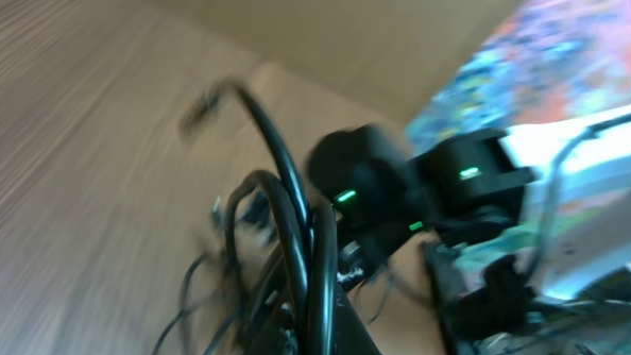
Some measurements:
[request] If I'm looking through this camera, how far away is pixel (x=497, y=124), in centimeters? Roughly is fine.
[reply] 98 centimeters
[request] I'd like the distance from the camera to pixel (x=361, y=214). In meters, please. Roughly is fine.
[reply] 0.27 meters
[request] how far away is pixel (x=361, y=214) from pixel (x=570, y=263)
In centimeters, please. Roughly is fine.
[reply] 28 centimeters
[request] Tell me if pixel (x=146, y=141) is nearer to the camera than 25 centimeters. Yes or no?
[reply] no
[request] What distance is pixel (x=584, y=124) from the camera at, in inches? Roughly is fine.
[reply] 11 inches
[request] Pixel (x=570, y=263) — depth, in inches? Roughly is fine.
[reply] 15 inches
